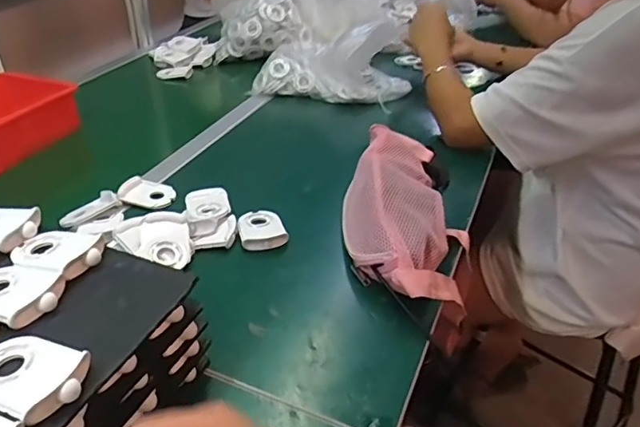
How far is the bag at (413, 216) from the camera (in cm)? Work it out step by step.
Opposite edges: (403, 134), (403, 295)
Actual size: about 20.8 cm
Size in pixels = 295 - 134 = 161 px
Focal length: about 520 px
Depth = focal length * actual size / size in pixels = 520 * 20.8 / 161 = 67.2 cm
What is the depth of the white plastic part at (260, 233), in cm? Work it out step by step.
Opposite edges: (238, 234), (288, 234)
Actual size: about 6.8 cm
Size in pixels = 288 - 238 = 50 px
Depth = focal length * actual size / size in pixels = 520 * 6.8 / 50 = 70.7 cm
